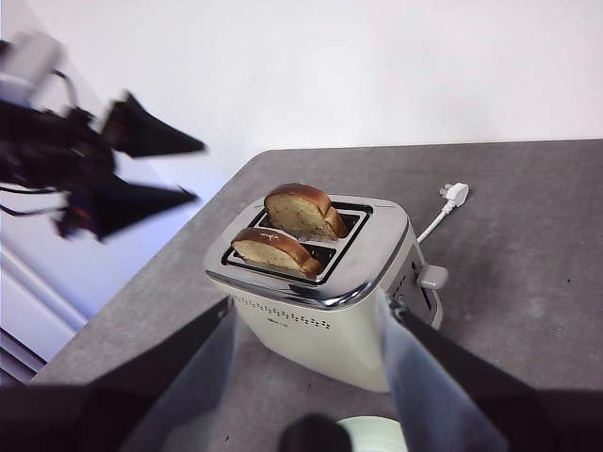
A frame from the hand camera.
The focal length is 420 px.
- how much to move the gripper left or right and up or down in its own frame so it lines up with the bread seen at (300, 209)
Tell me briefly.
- Shift 0.010 m to the left and 0.091 m down.
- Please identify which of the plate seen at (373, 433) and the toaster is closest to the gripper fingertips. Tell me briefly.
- The toaster.
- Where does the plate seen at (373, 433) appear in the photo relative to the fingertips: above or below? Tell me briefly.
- In the photo, the plate seen at (373, 433) is below the fingertips.
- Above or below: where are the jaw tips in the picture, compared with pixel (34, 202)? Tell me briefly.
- In the picture, the jaw tips are below pixel (34, 202).
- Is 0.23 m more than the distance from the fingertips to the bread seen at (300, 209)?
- No.
